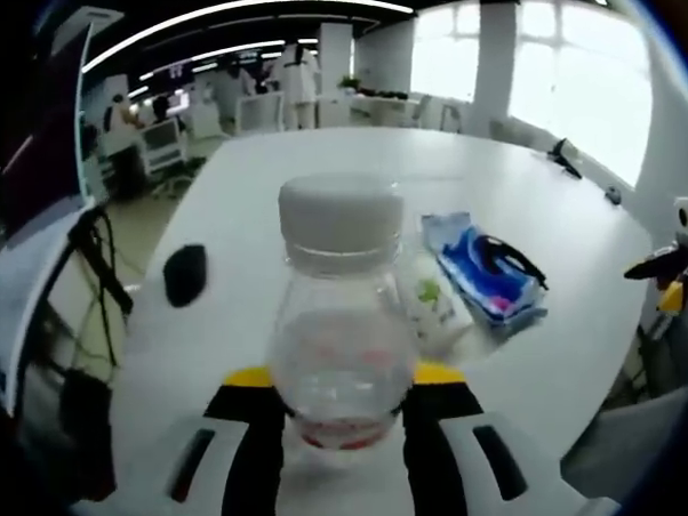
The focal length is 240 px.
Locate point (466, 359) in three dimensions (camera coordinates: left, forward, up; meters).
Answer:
(-0.124, 0.207, -0.102)

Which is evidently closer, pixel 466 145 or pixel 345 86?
pixel 466 145

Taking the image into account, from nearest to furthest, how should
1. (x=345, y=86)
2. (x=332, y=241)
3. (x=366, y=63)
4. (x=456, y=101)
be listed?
(x=332, y=241), (x=456, y=101), (x=345, y=86), (x=366, y=63)

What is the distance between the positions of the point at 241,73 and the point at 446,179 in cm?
280.7

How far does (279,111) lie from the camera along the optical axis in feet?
5.41

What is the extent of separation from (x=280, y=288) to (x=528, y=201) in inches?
25.37

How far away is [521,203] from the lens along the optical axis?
0.48 m

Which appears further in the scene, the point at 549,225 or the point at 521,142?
the point at 521,142

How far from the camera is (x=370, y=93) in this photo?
10.119ft

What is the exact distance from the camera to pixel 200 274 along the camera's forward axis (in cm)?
27.0

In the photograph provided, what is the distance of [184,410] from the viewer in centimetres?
15.5

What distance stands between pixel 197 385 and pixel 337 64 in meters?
6.28

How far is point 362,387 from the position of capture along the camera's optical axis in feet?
0.22

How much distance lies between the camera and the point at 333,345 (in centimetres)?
6.7

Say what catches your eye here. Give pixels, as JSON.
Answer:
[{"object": "clear white-capped bottle", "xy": [340, 338]}]

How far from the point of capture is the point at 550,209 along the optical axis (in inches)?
19.09

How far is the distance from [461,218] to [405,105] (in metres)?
3.53

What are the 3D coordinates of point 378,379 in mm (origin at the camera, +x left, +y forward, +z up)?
(-11, 71, -39)
